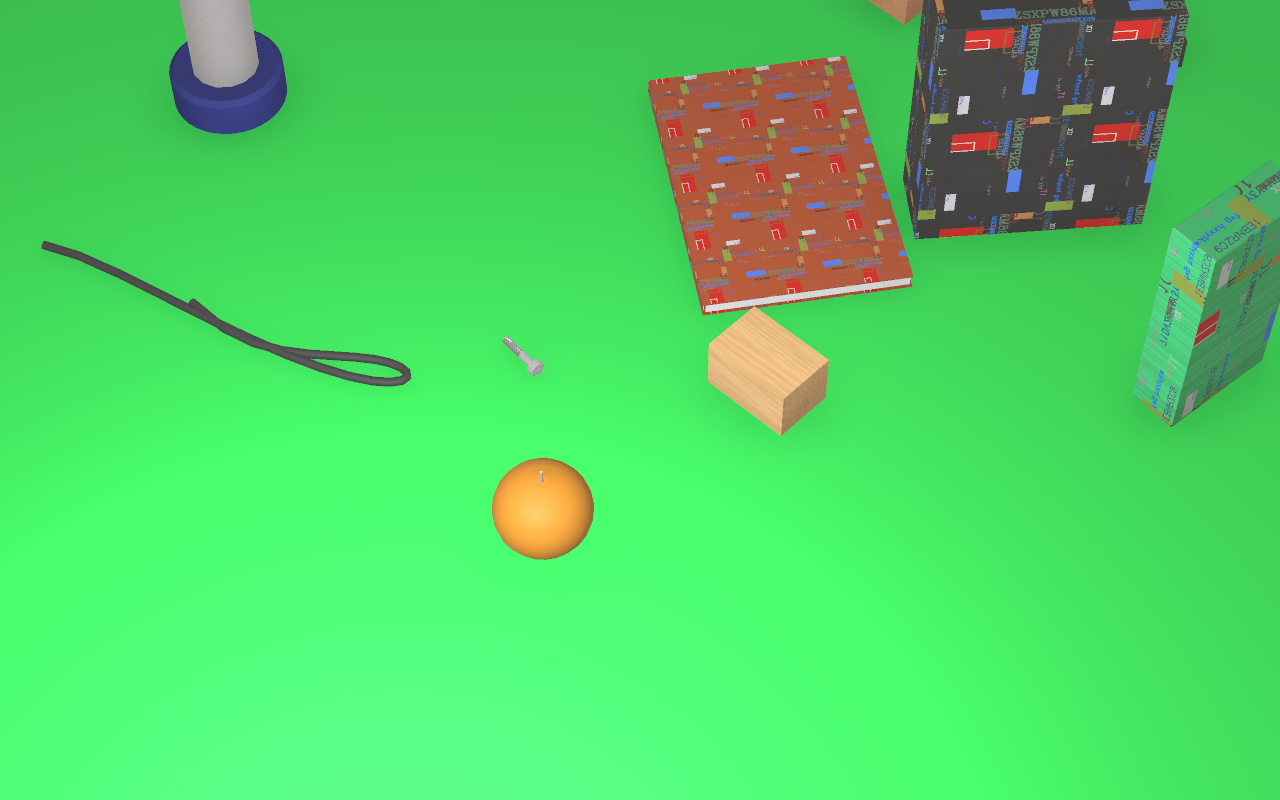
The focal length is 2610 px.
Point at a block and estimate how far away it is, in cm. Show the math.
Position in the image: (767, 370)
Opposite edges: (720, 334), (815, 405)
Apparent span = √((815 - 720)² + (405 - 334)²) = 119 px
Physical span ≈ 8.1 cm
Distance from the camera = focal length × physical span / apparent span = 2610 × 8.1 / 119 = 177.7 cm
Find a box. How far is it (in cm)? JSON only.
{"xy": [1214, 298], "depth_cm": 167.3}
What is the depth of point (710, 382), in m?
1.796
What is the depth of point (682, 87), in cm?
195.1
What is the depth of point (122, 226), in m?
1.884
